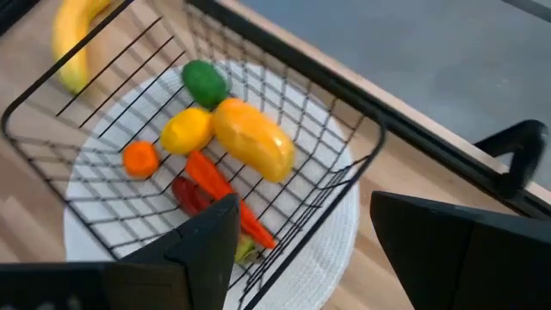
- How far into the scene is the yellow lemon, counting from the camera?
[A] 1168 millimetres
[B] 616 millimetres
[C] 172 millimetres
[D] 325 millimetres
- [D] 325 millimetres
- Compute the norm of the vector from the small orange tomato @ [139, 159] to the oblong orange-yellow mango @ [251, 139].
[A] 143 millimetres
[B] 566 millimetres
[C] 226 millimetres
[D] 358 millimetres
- [A] 143 millimetres
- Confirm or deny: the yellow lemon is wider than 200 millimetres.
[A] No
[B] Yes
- [A] No
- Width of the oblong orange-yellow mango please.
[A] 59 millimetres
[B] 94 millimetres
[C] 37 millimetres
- [A] 59 millimetres
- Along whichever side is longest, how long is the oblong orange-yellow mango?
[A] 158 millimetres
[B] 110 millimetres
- [B] 110 millimetres
